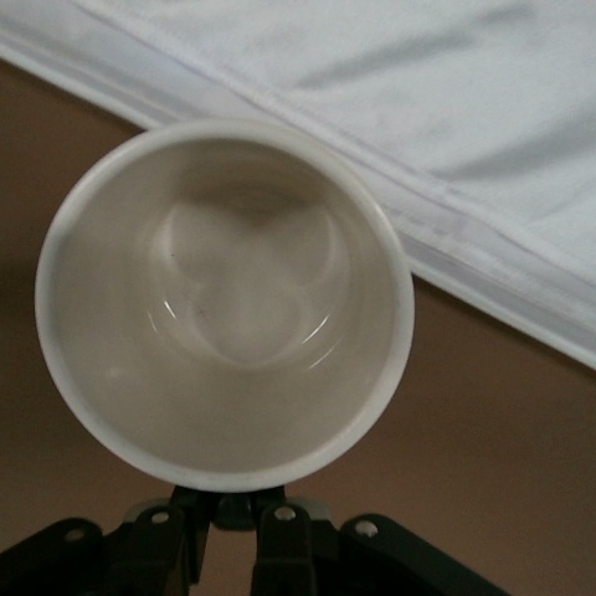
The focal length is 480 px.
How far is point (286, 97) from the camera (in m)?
0.248
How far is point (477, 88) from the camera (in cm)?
24.3
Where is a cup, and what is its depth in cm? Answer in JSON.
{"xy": [222, 301], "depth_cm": 20.3}
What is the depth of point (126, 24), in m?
0.244
